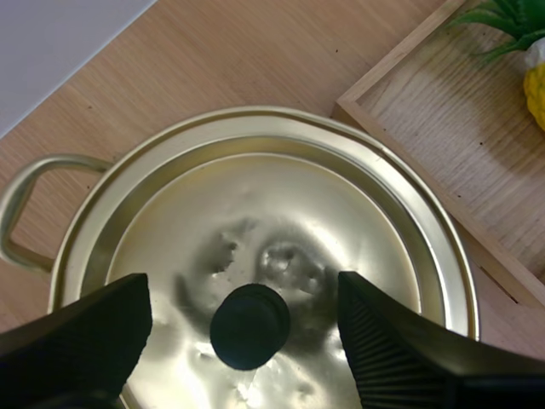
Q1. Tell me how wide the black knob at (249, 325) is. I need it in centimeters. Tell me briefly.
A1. Best guess: 3.1 cm.

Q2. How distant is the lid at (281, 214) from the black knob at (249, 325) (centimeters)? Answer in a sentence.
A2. I get 4.8 cm.

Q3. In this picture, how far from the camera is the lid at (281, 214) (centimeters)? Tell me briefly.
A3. 13.8 cm from the camera.

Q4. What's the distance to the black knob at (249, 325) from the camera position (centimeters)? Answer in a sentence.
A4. It's roughly 10.6 cm from the lens.

